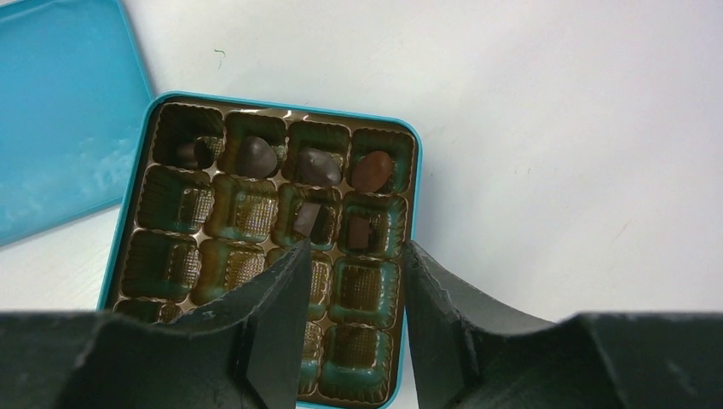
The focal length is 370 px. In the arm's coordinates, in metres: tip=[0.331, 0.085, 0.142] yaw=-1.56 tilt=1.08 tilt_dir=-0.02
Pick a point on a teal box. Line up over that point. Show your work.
Teal box: pixel (206, 229)
Going straight down, the gripper lands at: (348, 259)
Offset right in the image ≈ -0.093 m
Offset up in the image ≈ 0.018 m
Image right, in the arm's axes = (cos(yaw), sin(yaw)) = (cos(-1.56), sin(-1.56)) = (0.011, -1.000)
Image up, in the arm's axes = (-sin(yaw), cos(yaw)) = (1.000, 0.011)
Move = offset right × image right + offset up × image up = -0.093 × (0.011, -1.000) + 0.018 × (1.000, 0.011) = (0.017, 0.093) m
Goal = tip + move = (0.331, 0.085) + (0.017, 0.093) = (0.348, 0.178) m
Distance to move = √(0.017² + 0.093²) = 0.095 m
Lined up to begin with (within 0.02 m)? 0.095 ≥ 0.02, so no
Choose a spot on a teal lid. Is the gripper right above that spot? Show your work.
Teal lid: pixel (73, 81)
Going straight down, the gripper lands at: (348, 259)
Offset right in the image ≈ -0.221 m
Offset up in the image ≈ 0.141 m
Image right, in the arm's axes = (cos(yaw), sin(yaw)) = (cos(-1.56), sin(-1.56)) = (0.011, -1.000)
Image up, in the arm's axes = (-sin(yaw), cos(yaw)) = (1.000, 0.011)
Move = offset right × image right + offset up × image up = -0.221 × (0.011, -1.000) + 0.141 × (1.000, 0.011) = (0.139, 0.223) m
Goal = tip + move = (0.331, 0.085) + (0.139, 0.223) = (0.470, 0.308) m
Distance to move = √(0.139² + 0.223²) = 0.263 m
Lined up (within 0.02 m)? 0.263 ≥ 0.02, so no
